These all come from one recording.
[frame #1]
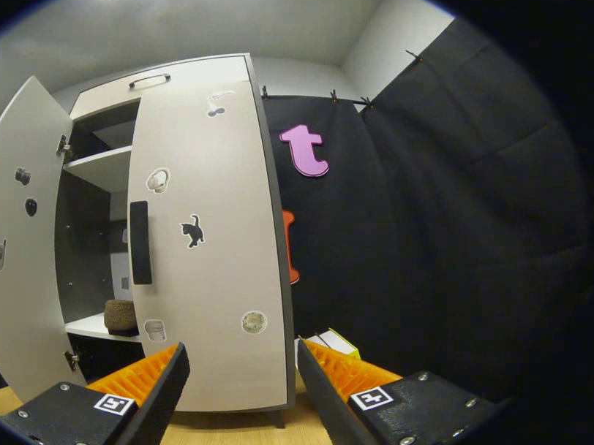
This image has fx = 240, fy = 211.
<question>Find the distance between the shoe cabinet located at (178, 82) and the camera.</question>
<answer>16.4 in</answer>
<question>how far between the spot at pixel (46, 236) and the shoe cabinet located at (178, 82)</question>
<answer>20.3 in</answer>
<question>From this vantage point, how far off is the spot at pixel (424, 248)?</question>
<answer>32.0 in</answer>
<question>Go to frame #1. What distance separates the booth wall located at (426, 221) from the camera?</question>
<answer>32.0 in</answer>
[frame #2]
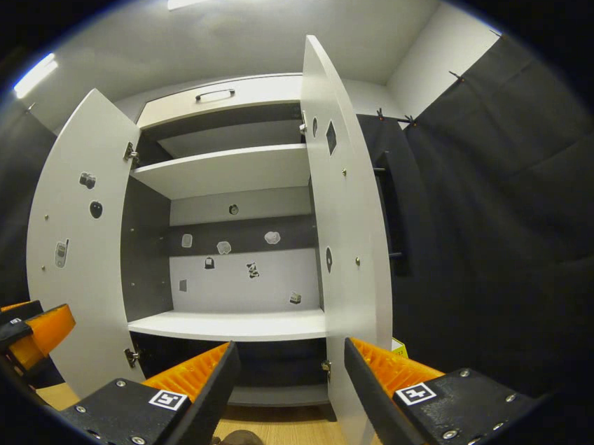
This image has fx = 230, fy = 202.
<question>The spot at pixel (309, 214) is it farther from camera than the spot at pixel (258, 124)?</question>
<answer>Yes</answer>
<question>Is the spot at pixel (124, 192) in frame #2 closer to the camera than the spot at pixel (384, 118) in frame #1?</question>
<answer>Yes</answer>
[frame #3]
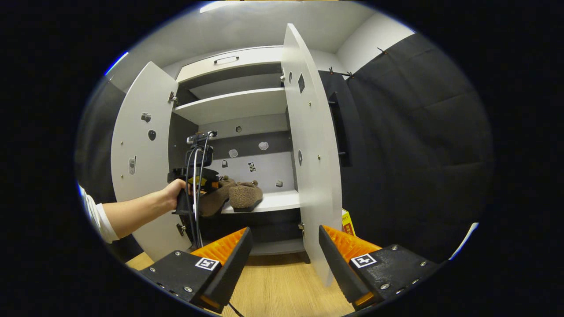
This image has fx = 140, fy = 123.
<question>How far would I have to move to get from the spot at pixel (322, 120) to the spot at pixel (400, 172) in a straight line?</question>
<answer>31.6 in</answer>
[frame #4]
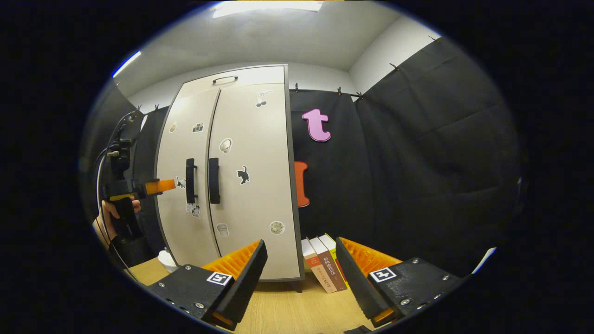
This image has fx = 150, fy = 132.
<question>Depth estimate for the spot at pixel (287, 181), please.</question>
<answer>16.5 in</answer>
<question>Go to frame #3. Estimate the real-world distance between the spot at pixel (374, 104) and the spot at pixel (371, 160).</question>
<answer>18.5 in</answer>
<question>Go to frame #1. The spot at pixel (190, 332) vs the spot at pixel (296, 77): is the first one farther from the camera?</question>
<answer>No</answer>
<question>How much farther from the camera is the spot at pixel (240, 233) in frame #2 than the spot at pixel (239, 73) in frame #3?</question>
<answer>9.5 in</answer>
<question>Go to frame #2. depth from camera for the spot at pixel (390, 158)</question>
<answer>39.1 in</answer>
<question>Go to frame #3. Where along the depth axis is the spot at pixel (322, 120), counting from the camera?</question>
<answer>6.7 in</answer>
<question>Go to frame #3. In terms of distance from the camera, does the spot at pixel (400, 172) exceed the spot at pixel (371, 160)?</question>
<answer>No</answer>
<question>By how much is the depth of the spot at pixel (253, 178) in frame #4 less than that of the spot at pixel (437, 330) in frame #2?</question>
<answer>12.8 in</answer>
